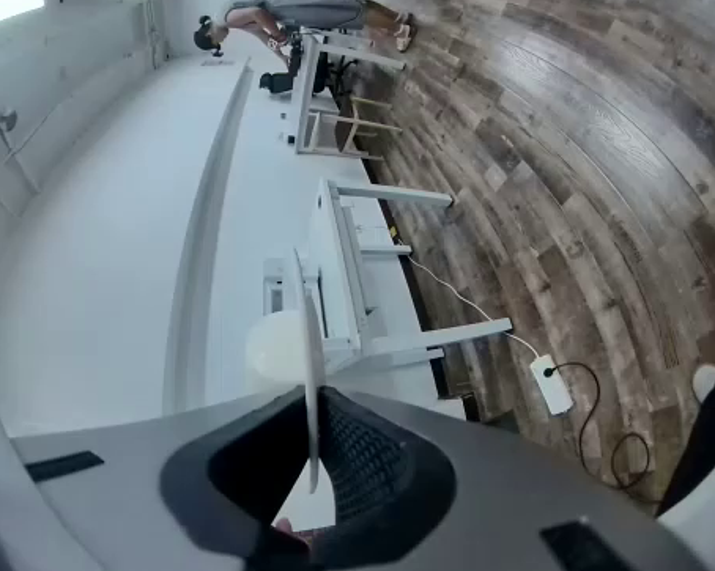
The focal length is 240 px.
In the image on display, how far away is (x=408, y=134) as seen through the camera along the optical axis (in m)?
1.561

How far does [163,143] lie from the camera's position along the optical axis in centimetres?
137.2

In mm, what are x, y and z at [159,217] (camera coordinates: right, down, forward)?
(-1182, -399, 1103)

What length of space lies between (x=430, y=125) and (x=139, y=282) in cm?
195.8

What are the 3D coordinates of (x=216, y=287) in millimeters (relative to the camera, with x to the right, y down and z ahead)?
(-797, 18, 1206)

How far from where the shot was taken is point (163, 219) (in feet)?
3.626

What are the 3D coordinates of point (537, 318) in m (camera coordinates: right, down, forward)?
(0.737, 0.142, 0.872)

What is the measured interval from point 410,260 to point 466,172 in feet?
2.345

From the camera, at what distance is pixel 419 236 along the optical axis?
1.582 metres

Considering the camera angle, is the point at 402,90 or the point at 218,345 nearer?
the point at 218,345

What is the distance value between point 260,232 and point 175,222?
0.540 meters

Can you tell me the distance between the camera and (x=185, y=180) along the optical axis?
50.26 inches

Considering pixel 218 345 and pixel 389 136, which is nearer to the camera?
pixel 218 345

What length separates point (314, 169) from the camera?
6.191 feet

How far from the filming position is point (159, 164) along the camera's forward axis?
1.274 meters

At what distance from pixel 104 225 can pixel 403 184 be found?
2.085 metres

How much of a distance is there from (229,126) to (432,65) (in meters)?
1.949

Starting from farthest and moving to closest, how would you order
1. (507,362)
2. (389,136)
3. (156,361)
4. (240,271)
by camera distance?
(389,136), (240,271), (507,362), (156,361)

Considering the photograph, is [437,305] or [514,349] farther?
[437,305]

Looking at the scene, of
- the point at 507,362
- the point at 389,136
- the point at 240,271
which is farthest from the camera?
the point at 389,136

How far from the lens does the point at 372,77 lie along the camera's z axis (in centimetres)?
193.6

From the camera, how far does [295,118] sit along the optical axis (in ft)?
6.140

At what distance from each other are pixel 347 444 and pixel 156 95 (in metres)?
3.624
